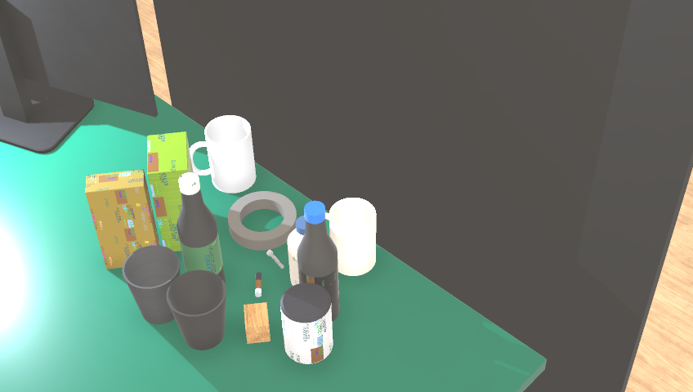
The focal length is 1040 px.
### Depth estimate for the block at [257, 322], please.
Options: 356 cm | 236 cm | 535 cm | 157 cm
157 cm

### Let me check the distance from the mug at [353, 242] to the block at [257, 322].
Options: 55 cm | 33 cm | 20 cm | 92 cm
20 cm

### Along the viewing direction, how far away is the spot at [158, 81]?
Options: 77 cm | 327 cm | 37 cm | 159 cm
327 cm

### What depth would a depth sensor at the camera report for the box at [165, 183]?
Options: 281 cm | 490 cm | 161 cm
161 cm

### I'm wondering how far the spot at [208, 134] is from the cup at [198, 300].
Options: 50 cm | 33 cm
33 cm

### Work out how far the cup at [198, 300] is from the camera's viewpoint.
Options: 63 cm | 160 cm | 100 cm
160 cm

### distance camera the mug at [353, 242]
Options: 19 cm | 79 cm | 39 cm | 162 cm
162 cm

